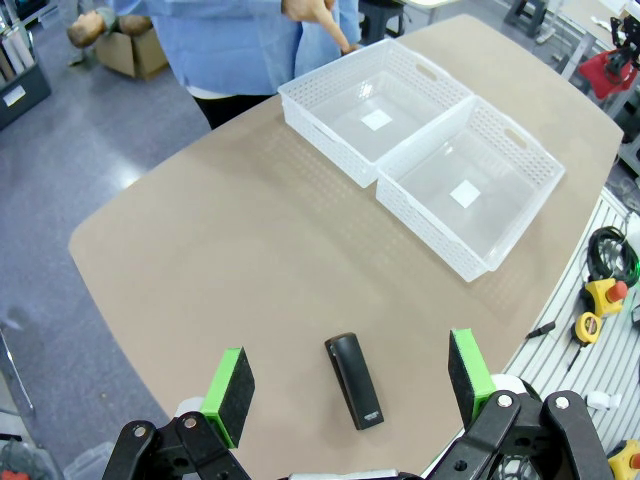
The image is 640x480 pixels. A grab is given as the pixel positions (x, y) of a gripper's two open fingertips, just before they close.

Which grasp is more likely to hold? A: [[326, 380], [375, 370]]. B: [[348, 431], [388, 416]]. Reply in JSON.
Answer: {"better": "A", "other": "off_balance"}

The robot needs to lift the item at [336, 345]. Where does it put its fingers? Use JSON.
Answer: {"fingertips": [[332, 387], [372, 373]]}

